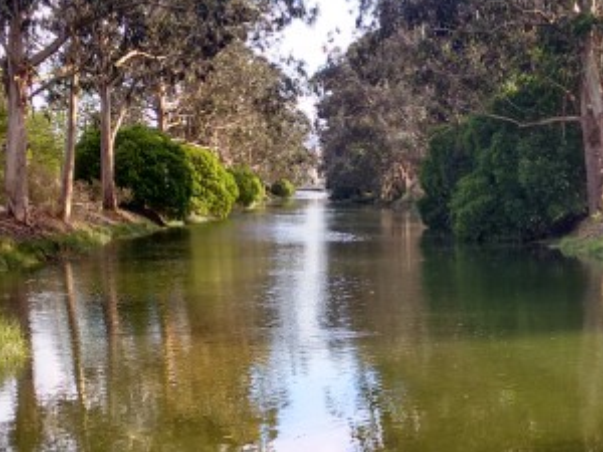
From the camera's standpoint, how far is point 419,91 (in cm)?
4980

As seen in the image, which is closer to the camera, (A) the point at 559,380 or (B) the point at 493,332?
(A) the point at 559,380

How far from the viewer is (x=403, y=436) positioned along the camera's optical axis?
1147 centimetres

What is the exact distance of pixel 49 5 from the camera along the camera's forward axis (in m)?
39.1

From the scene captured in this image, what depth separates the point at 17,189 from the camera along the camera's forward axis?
39296 millimetres

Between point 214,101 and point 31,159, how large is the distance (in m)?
26.3

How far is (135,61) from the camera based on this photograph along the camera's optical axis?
4438 cm

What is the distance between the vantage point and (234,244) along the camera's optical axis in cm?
4460

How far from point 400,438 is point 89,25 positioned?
3002 centimetres

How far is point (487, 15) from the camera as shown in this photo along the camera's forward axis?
38.3 metres

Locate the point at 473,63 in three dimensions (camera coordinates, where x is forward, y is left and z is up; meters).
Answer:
(43.30, -6.38, 5.99)

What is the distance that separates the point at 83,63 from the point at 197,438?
3037 centimetres

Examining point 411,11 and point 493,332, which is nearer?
point 493,332

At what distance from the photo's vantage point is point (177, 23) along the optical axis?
38940mm

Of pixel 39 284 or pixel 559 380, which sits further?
pixel 39 284

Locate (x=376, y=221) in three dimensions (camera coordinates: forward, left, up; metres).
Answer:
(66.59, -4.34, 0.20)

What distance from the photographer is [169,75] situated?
43648mm

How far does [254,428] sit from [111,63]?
1222 inches

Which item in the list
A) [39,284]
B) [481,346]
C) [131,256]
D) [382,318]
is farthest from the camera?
[131,256]

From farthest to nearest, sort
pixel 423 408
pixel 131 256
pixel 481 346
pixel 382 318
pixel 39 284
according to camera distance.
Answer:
1. pixel 131 256
2. pixel 39 284
3. pixel 382 318
4. pixel 481 346
5. pixel 423 408

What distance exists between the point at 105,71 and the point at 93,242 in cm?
612

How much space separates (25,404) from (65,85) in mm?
36317

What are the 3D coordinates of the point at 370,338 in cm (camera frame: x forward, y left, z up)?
(1846, -111, -180)
